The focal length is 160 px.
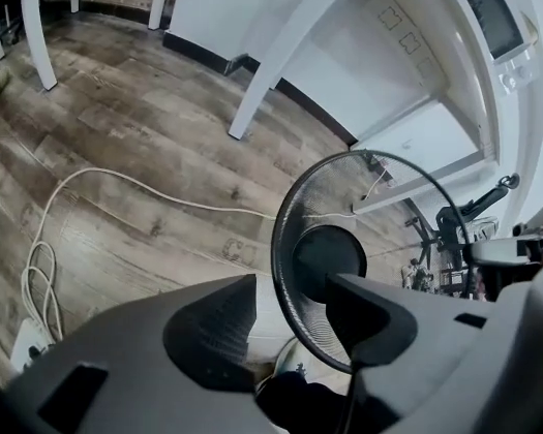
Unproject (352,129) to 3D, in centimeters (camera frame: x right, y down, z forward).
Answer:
(55.2, -60.2, 88.9)

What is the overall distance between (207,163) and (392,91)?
3.424ft

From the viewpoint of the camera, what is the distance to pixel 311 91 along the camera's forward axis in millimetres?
737

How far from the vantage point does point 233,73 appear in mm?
644

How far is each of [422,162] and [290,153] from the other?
1167mm

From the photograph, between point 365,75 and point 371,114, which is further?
point 371,114

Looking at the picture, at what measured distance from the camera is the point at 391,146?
0.880 meters

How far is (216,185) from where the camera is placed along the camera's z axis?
1.623 feet

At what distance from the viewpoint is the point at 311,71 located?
63.1 centimetres

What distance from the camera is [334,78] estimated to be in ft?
2.047

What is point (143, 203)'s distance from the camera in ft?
1.240

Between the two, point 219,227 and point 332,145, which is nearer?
point 219,227

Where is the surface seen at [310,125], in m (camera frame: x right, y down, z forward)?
(0.235, -0.566, 0.844)

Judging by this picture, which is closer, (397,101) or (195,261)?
(195,261)

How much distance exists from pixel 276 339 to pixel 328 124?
1.196 m

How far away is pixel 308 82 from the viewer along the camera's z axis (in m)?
0.690

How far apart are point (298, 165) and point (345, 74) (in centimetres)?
60.6

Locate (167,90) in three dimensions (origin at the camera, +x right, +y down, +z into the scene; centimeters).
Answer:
(-44.4, -49.7, 45.9)

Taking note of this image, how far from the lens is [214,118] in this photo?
54.1 cm

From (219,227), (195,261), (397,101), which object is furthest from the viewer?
(397,101)

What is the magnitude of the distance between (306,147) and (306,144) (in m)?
0.023

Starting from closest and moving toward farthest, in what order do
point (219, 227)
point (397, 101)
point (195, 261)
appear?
point (195, 261) → point (219, 227) → point (397, 101)

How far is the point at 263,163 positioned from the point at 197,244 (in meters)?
0.384
